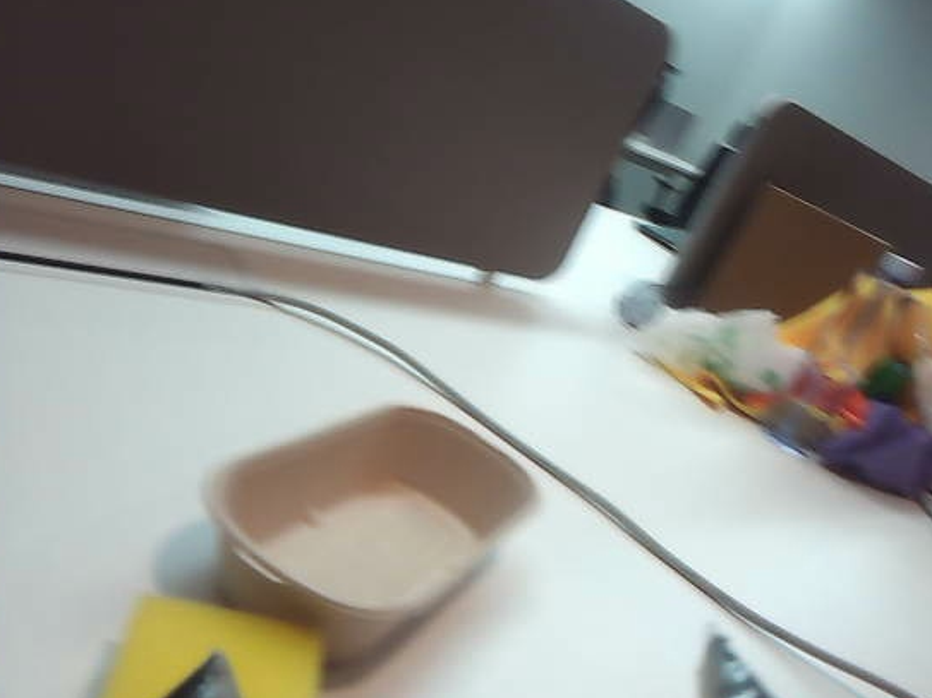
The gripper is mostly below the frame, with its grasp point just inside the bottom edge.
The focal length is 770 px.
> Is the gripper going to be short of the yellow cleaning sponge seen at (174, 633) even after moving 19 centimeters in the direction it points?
no
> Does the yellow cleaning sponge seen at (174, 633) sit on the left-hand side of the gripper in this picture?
yes
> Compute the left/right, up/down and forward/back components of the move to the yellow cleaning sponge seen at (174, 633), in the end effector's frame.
12.3 centimeters left, 11.8 centimeters down, 11.6 centimeters forward
